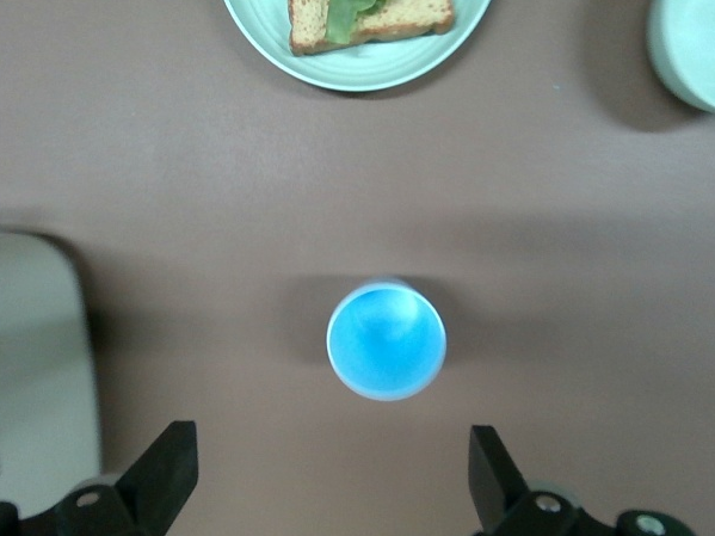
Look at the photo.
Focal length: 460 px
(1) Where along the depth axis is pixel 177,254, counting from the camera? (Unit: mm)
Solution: Maybe 380 mm.
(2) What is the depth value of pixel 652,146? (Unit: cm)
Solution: It's 34.9 cm away.
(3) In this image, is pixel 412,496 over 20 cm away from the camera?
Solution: Yes.
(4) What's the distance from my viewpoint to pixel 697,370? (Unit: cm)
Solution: It's roughly 37.7 cm from the lens.
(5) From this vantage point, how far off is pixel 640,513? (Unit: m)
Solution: 0.099 m or so.
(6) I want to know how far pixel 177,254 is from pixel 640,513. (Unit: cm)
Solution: 35.7 cm or so.
